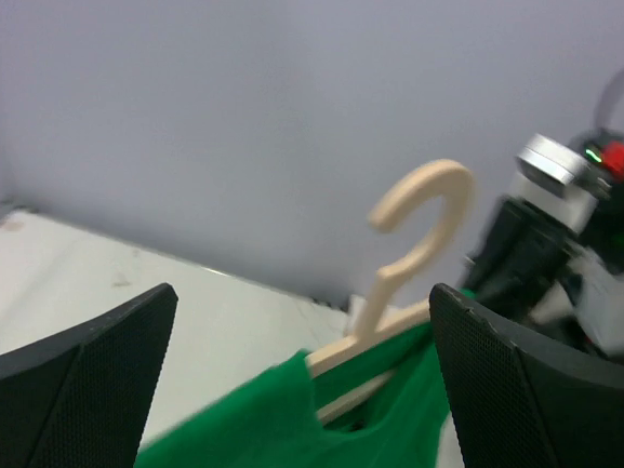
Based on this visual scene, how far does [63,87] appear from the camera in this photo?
2.397 feet

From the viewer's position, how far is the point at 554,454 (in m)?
0.074

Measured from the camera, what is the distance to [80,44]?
68.6 centimetres

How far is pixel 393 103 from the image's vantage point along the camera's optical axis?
0.677 m

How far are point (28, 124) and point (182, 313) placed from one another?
0.448 metres

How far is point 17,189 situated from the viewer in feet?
2.857

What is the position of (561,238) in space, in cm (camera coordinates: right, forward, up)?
(19.5, 32.3, -0.3)

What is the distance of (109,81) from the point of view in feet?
2.346

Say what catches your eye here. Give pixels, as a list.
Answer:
- hanger (456, 188)

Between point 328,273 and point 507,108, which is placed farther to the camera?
point 328,273

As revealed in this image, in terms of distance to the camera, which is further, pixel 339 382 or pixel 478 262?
pixel 478 262

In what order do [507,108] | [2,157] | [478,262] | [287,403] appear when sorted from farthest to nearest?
[2,157]
[507,108]
[478,262]
[287,403]

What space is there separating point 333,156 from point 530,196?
0.440 m

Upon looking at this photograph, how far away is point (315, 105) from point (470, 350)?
0.634 metres

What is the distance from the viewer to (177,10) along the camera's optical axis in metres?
0.639

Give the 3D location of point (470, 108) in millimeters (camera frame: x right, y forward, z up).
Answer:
(253, 667, 200)

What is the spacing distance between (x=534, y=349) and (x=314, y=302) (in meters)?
0.818

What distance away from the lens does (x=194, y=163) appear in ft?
2.578
